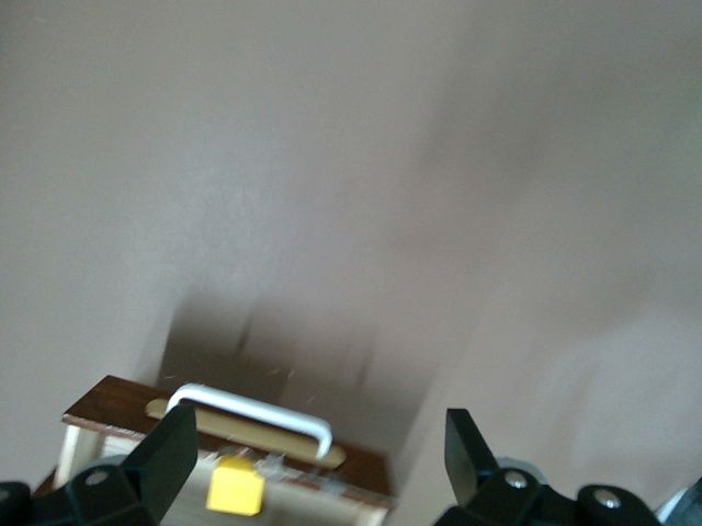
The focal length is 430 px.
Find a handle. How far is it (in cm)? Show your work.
Location: (258, 411)
Opposite edges: (172, 394), (331, 443)
Span in the image = sqrt((331 - 172)^2 + (443 - 394)^2) = 166 px
Physical span ≈ 16.6 cm
Depth = focal length * physical span / span in the image = 430 * 16.6 / 166 = 43.0 cm
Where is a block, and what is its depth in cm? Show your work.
Location: (237, 486)
Opposite edges: (210, 481), (263, 490)
Span in the image = sqrt((263 - 210)^2 + (490 - 481)^2) = 54 px
Physical span ≈ 5.4 cm
Depth = focal length * physical span / span in the image = 430 * 5.4 / 54 = 43.0 cm
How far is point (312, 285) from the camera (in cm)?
55.0
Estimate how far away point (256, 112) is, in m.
0.497
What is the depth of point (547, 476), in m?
0.632
